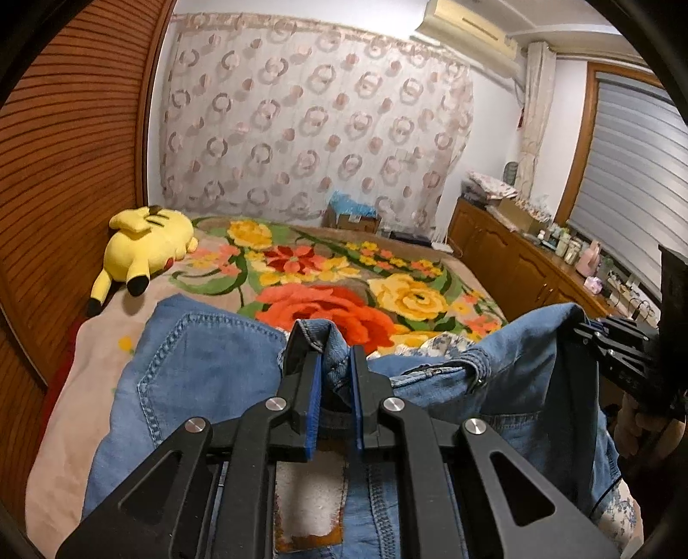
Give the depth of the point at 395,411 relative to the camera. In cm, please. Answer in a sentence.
From where the picture was taken, the point at 395,411 is about 7.1 centimeters away.
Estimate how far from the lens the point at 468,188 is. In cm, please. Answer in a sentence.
In camera coordinates, the point at 468,188 has a depth of 183.0 centimeters.
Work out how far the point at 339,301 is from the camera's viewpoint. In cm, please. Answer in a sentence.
In camera coordinates, the point at 339,301 has a depth of 82.8 centimeters.
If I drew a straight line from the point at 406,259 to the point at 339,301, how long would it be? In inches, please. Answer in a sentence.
In the real scene, the point at 406,259 and the point at 339,301 are separated by 20.4 inches, point to point.
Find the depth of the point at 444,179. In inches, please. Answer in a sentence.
In this image, the depth of the point at 444,179 is roughly 69.8 inches.
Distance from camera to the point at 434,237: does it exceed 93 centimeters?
Yes
